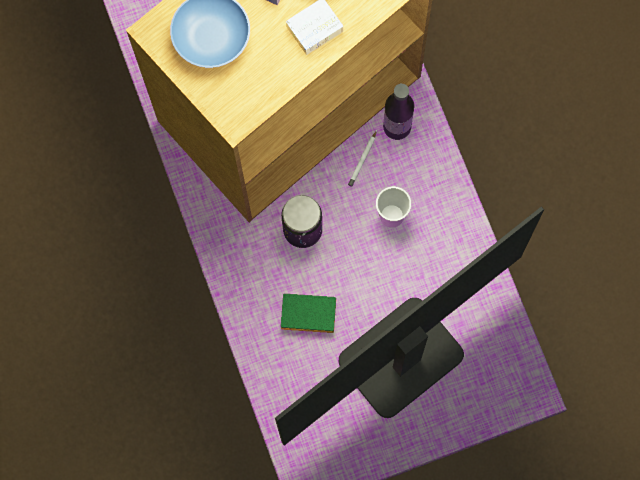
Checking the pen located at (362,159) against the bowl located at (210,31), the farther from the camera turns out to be the pen.
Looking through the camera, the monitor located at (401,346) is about 3.0m away.
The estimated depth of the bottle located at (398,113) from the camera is 3.3m.
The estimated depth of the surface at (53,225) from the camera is 4.2m.
